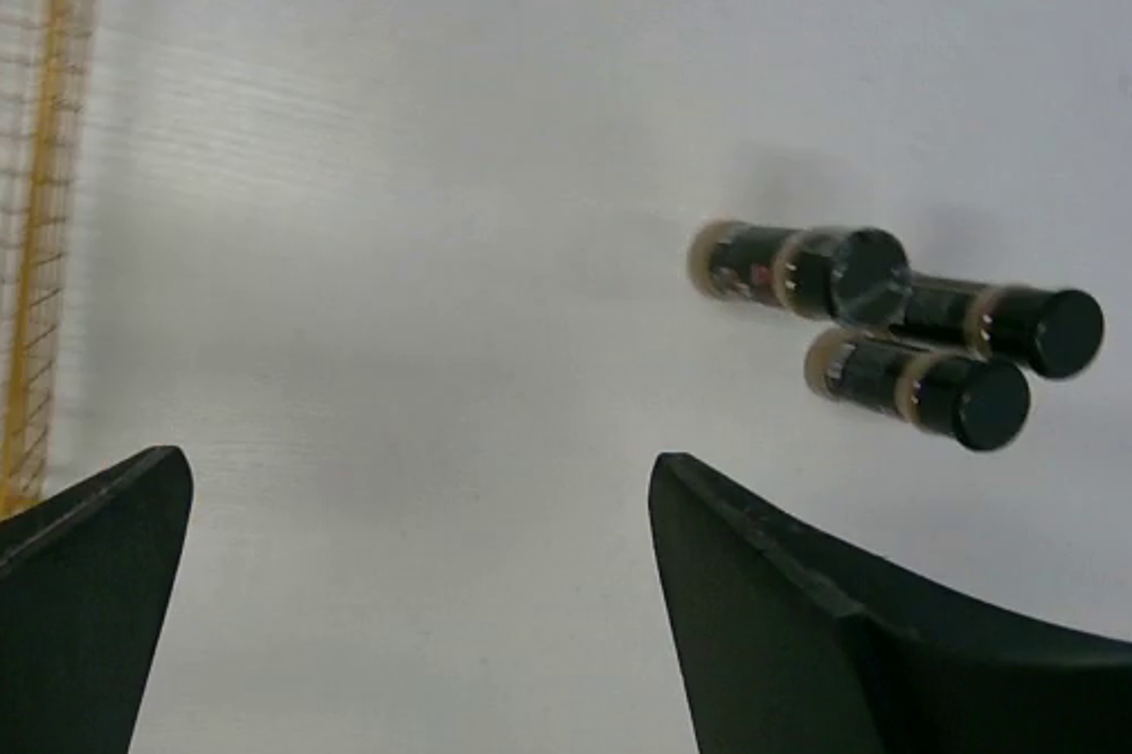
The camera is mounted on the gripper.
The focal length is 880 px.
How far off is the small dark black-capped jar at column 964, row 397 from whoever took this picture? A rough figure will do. Approx. 367 mm.
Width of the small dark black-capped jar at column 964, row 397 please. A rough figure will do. Approx. 33 mm.
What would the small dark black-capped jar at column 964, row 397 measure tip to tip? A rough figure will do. Approx. 105 mm.
